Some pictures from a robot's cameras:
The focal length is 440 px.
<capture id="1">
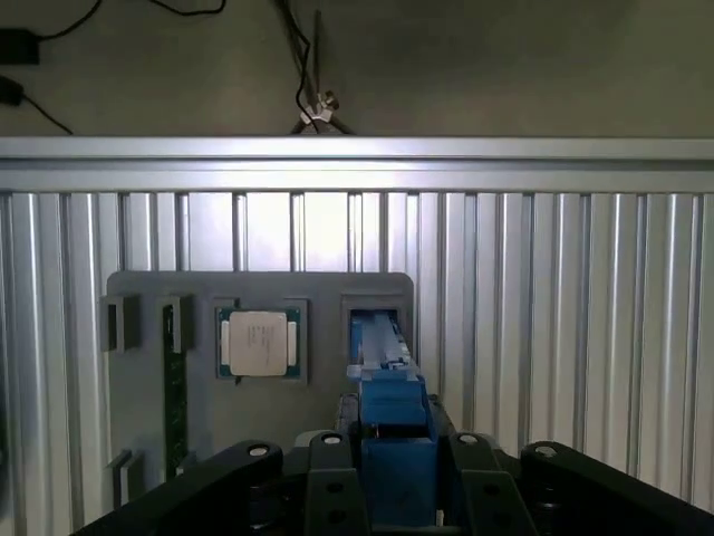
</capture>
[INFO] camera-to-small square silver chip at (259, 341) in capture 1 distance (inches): 11.2
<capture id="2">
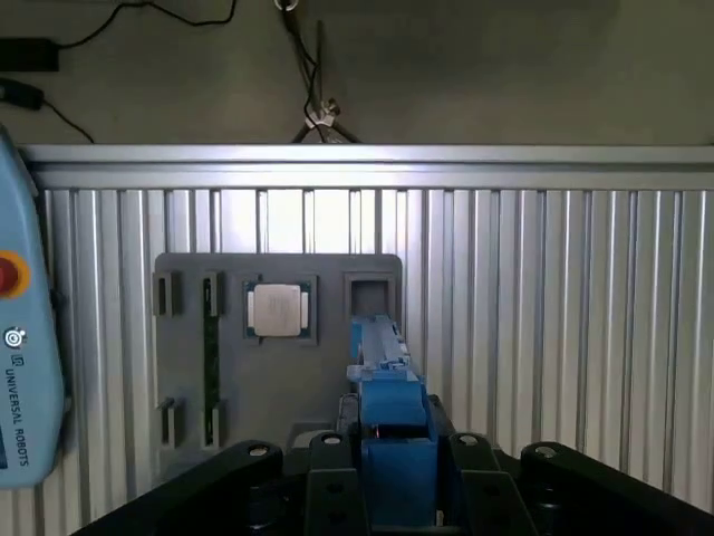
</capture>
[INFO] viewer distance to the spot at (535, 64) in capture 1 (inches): 43.4
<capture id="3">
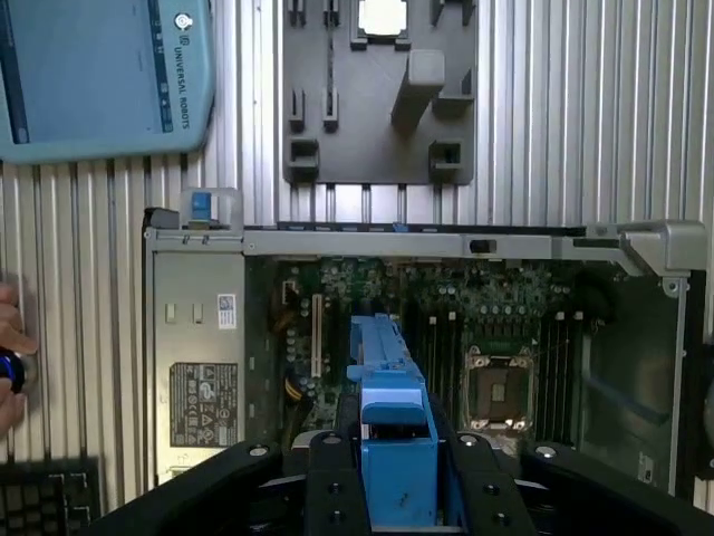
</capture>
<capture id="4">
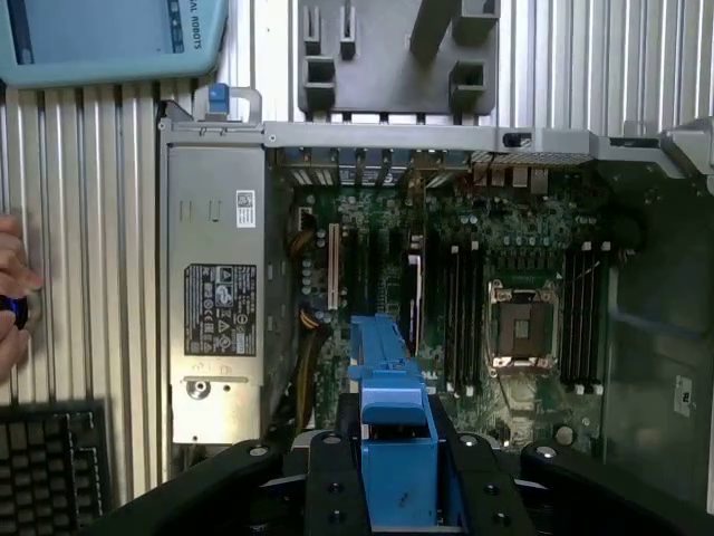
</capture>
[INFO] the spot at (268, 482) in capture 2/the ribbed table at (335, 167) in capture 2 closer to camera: spot at (268, 482) in capture 2
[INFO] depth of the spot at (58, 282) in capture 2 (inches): 14.5
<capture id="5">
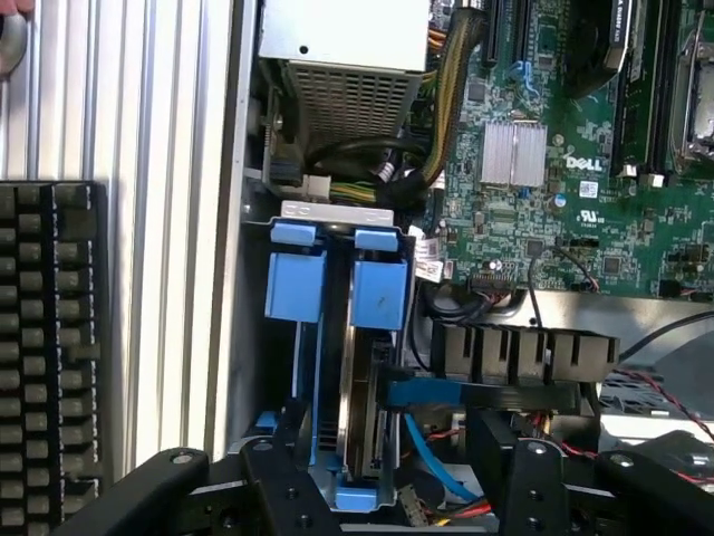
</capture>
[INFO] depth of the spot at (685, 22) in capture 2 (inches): 46.6
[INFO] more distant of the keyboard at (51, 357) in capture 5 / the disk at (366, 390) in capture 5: keyboard
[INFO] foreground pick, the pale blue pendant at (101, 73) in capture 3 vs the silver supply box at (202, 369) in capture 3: silver supply box
